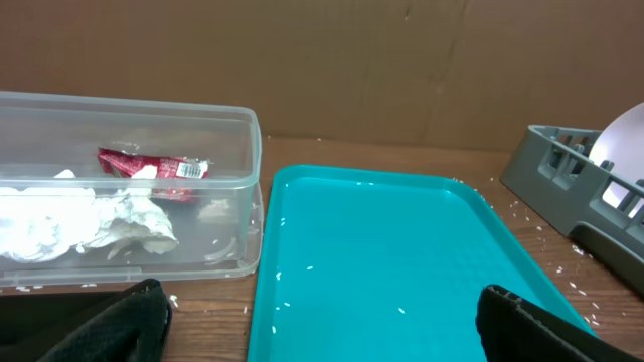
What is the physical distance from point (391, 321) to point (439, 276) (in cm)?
8.8

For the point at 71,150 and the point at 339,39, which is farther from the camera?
the point at 339,39

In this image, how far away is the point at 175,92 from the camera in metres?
0.545

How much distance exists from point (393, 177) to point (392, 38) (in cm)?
23.7

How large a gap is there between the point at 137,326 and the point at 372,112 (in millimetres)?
570

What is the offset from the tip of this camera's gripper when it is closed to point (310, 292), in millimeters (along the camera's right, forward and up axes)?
(-11, 208, -68)

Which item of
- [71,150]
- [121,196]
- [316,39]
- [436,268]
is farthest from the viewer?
[316,39]

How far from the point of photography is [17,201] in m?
0.240

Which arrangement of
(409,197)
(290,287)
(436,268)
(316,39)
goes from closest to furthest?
(290,287) → (436,268) → (409,197) → (316,39)

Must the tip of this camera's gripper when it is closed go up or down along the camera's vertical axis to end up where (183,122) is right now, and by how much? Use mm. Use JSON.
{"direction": "up", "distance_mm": 105}

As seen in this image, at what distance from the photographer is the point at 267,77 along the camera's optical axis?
551 millimetres

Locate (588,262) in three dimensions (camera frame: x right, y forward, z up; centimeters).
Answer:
(33.4, 40.8, -10.2)

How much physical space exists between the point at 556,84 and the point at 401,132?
0.317m

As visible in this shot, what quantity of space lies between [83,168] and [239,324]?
0.291m

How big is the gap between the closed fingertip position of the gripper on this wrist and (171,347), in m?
0.209

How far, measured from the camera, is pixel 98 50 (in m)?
0.497

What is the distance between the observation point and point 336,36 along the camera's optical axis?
20.85 inches

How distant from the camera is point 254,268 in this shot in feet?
1.042

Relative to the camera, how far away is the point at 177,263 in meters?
0.306

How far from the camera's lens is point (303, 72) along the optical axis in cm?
55.4

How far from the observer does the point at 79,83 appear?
0.519 metres

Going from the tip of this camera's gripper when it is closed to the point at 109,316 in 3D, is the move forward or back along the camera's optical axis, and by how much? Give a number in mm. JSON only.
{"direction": "back", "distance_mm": 24}

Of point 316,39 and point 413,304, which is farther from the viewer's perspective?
point 316,39

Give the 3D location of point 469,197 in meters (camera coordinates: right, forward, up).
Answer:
(0.218, 0.486, -0.023)

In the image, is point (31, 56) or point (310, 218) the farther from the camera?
point (31, 56)

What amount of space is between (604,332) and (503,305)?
0.344 meters

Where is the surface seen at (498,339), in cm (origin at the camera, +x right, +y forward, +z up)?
(4.6, 8.6, -4.2)
